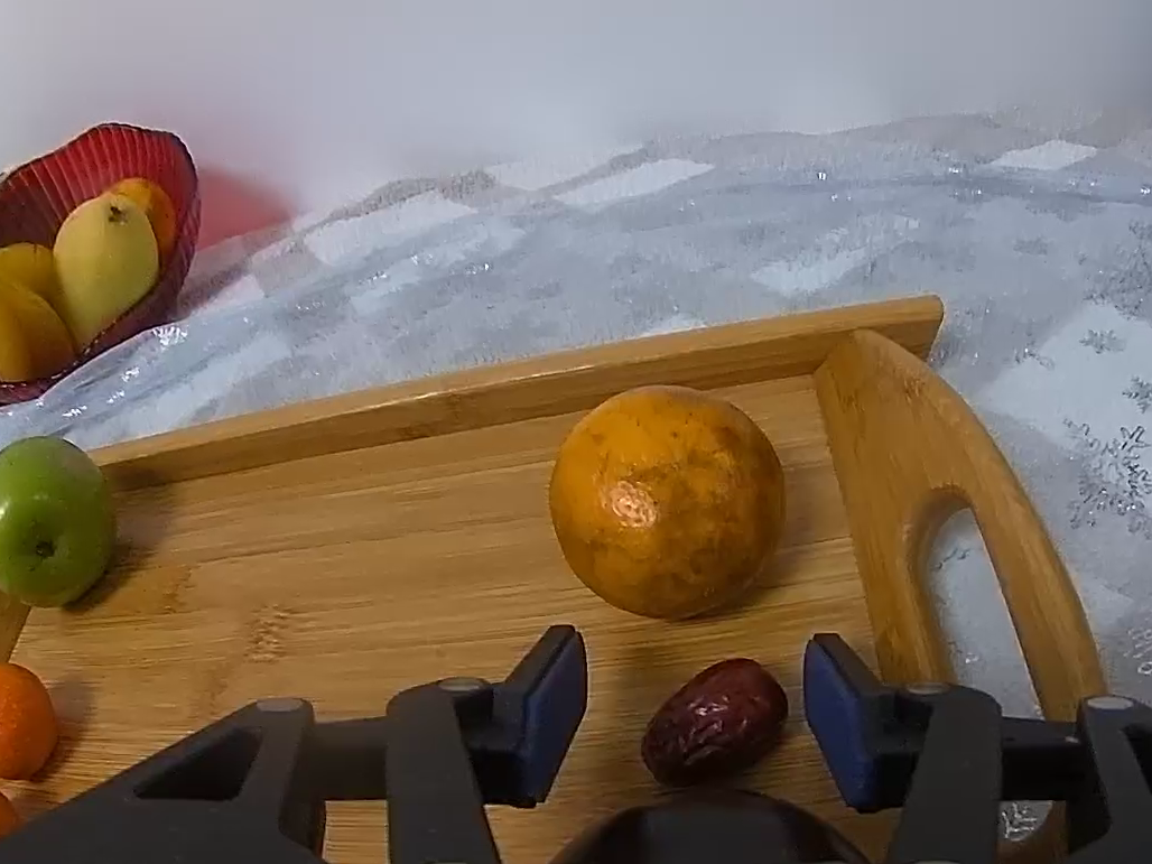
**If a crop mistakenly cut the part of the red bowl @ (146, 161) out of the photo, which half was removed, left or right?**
Left.

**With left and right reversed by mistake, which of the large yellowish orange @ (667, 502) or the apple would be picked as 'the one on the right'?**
The apple.

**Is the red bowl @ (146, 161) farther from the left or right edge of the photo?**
Right.

